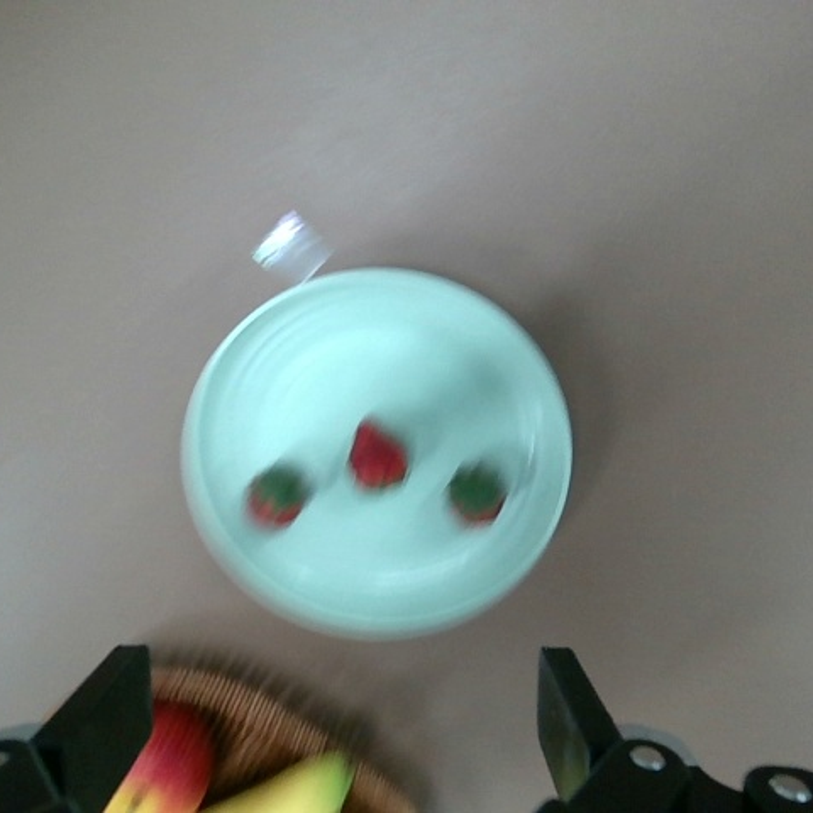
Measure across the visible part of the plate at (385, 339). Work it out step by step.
Physical span ~ 19.9 cm
Opposite edges: (202, 374), (552, 532)
Span in pixels = sqrt((552 - 202)**2 + (532 - 374)**2) = 384 px
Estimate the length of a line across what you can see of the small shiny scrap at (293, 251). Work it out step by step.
Physical span ~ 2.9 cm
Opposite edges: (275, 273), (312, 229)
Span in pixels = sqrt((312 - 275)**2 + (273 - 229)**2) = 57 px
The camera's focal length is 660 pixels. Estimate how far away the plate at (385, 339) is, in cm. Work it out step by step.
Distance from the camera = focal length * physical span / span in pixels = 660 * 19.9 / 384 = 34.2 cm
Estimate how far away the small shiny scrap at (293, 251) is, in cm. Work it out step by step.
Distance from the camera = focal length * physical span / span in pixels = 660 * 2.9 / 57 = 33.6 cm
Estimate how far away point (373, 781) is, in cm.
39.6
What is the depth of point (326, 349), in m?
0.339
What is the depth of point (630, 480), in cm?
35.6
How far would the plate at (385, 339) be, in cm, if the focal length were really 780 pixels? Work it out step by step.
Distance from the camera = focal length * physical span / span in pixels = 780 * 19.9 / 384 = 40.4 cm
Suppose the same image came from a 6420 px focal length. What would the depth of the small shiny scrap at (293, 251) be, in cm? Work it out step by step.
Distance from the camera = focal length * physical span / span in pixels = 6420 * 2.9 / 57 = 326.6 cm
